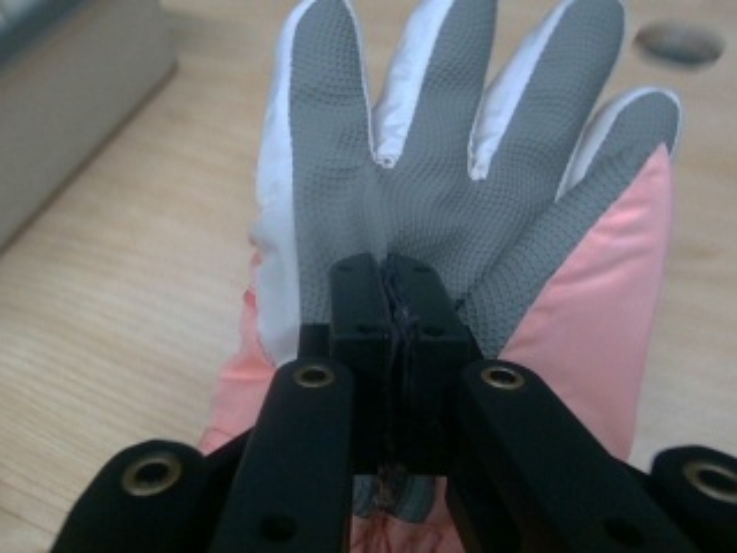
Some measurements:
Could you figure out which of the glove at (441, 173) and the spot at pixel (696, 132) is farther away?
the spot at pixel (696, 132)
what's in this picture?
A padded glove with a grey textured palm and pink and white fabric lies on a light wooden surface, with black gripper jaws in front of it and part of a greyish box-like object at the upper left.
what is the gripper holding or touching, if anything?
looks like a pink and grey glove
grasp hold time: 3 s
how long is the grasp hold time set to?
The grasp hold time is 3 s.
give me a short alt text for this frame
A black robot gripper over a pink, grey and white glove on a light wood surface.
